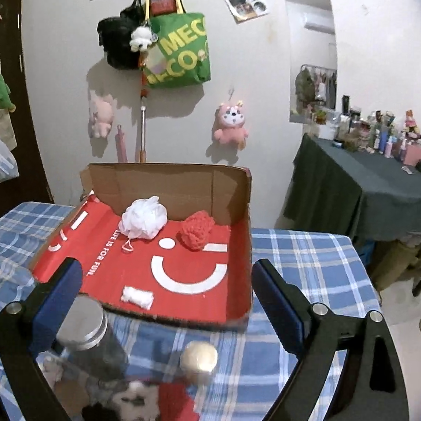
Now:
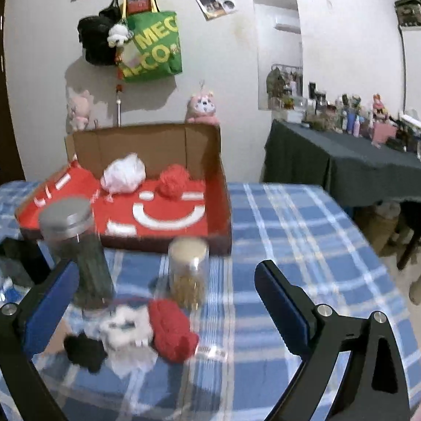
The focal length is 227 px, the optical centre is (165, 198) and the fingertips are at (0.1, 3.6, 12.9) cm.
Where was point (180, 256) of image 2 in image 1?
[192, 361]
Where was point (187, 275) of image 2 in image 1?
[196, 375]
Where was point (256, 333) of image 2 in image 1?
[251, 414]
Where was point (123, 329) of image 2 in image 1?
[134, 404]
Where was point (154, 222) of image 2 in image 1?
[173, 283]
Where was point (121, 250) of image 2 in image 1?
[137, 320]
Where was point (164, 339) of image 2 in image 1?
out of view
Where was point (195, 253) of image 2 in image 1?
[206, 359]
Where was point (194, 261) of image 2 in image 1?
[203, 366]
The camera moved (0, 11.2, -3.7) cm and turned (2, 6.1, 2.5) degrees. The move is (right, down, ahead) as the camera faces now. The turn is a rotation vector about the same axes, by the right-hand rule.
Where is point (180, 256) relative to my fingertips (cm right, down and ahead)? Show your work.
Same point in image 1: (192, 361)
Lens distortion: too large to triangulate
Depth ≈ 20.8 cm
Right of the camera ≈ 1.5 cm
Down from the camera ≈ 5.5 cm
Offset = (right, down, depth) - fingertips = (1.5, 5.5, 20.8) - (0.1, 3.6, 12.9) = (1.4, 1.9, 7.9) cm
Would the fingertips close on that exact spot? no
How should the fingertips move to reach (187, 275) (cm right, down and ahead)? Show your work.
Same point in image 1: (196, 375)
Lens distortion: too large to triangulate
Depth ≈ 21.0 cm
Right of the camera ≈ 2.2 cm
Down from the camera ≈ 7.5 cm
Offset = (right, down, depth) - fingertips = (2.2, 7.5, 21.0) - (0.1, 3.6, 12.9) = (2.1, 3.9, 8.1) cm
Would the fingertips close on that exact spot? no
